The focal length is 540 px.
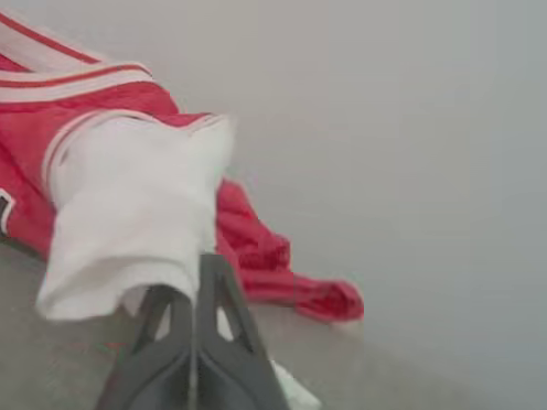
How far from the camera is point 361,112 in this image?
335 mm

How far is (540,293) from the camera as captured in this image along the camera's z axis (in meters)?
0.354

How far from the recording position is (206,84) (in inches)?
13.89

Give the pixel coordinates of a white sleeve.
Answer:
(132,219)

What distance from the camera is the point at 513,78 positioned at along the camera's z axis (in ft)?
1.006

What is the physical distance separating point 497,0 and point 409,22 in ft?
0.138

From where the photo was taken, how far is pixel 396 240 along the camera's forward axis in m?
0.365

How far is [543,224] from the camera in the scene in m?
0.336

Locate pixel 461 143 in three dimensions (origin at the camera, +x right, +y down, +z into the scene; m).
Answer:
(0.105, -0.035, 0.328)

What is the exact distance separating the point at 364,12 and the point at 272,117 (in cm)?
8.1

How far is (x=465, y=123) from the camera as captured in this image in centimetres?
32.3

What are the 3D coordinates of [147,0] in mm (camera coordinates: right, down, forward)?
(-79, -129, 338)

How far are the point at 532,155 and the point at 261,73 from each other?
158 mm

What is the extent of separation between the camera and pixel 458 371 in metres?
0.395
